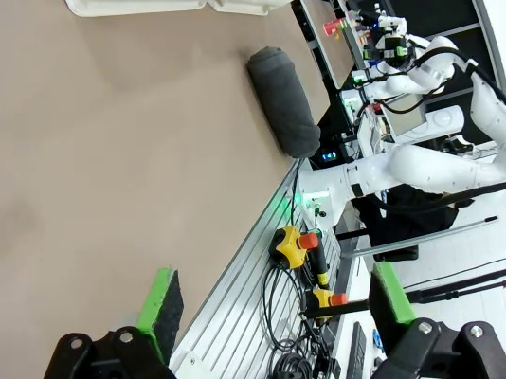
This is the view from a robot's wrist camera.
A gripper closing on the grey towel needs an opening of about 0.082 m.
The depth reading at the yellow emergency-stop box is 0.799 m.
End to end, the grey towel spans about 0.214 m.
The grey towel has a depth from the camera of 0.596 m.
